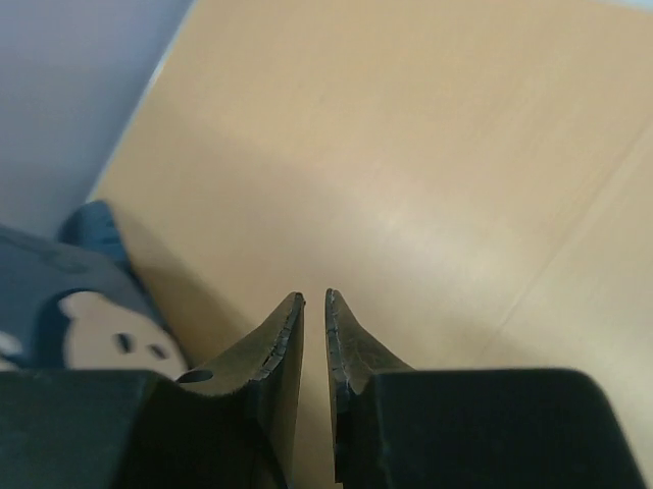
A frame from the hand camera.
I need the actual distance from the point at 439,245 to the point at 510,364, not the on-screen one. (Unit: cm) 10.5 cm
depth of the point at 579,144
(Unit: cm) 29.6 cm
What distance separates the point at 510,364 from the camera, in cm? 29.5 cm
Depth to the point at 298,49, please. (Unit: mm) 433 mm
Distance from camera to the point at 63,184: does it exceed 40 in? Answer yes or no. No
